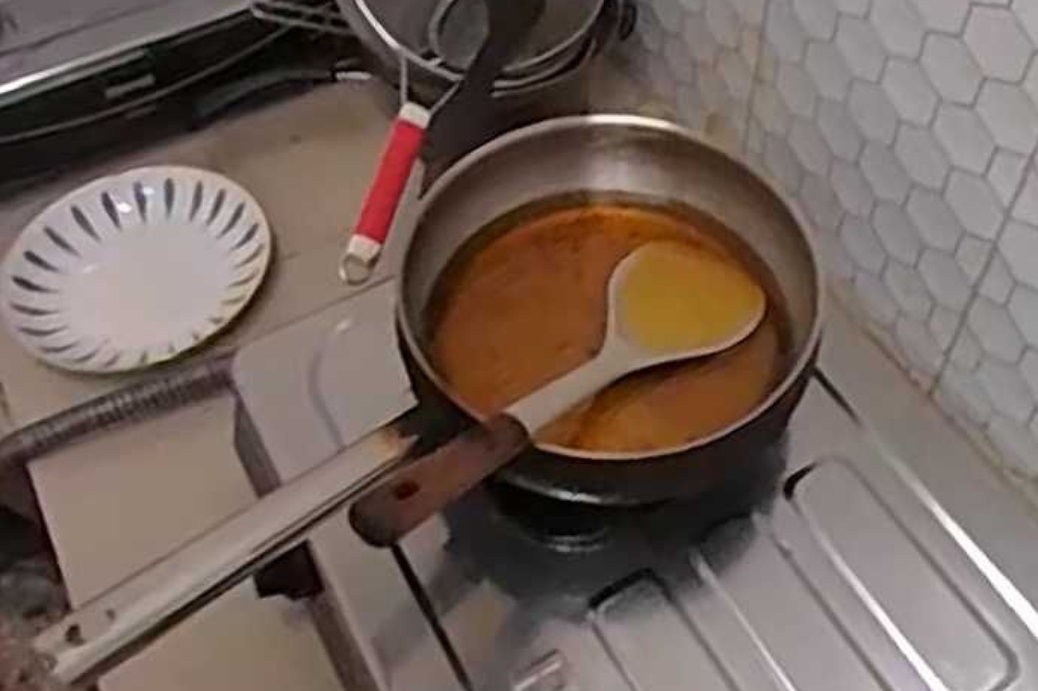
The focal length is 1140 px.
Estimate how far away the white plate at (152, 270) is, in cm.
94.6
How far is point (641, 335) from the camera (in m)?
0.609
